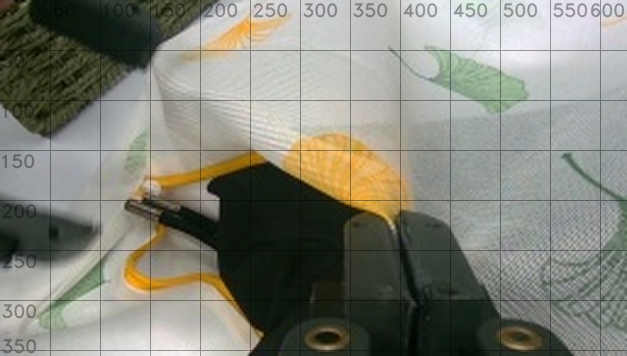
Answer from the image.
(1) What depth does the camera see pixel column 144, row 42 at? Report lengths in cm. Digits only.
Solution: 19.4
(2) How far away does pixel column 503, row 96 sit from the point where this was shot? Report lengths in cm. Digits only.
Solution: 25.7
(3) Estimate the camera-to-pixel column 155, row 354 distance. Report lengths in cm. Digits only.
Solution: 22.6
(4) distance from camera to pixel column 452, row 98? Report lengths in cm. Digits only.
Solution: 26.1
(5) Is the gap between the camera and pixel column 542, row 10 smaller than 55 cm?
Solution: Yes
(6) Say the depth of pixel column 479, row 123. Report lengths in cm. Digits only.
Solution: 25.1
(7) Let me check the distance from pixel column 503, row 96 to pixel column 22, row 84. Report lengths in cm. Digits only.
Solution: 24.0
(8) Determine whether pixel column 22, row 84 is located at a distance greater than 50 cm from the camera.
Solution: No
